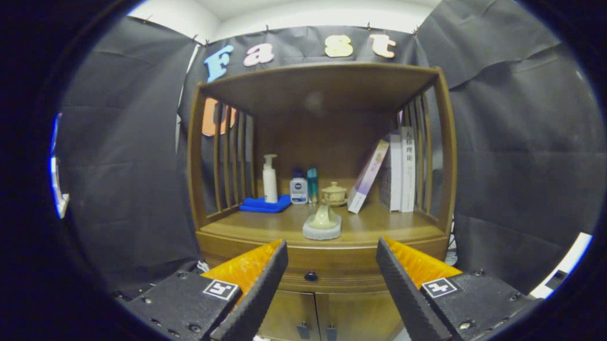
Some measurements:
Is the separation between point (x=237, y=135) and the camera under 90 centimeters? yes
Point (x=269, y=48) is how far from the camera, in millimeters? 1122
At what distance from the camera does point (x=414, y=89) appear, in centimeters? 38.6
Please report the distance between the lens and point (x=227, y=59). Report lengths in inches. 45.3
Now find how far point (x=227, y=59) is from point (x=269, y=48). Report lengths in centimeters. 34.6
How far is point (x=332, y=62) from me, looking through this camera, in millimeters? 328
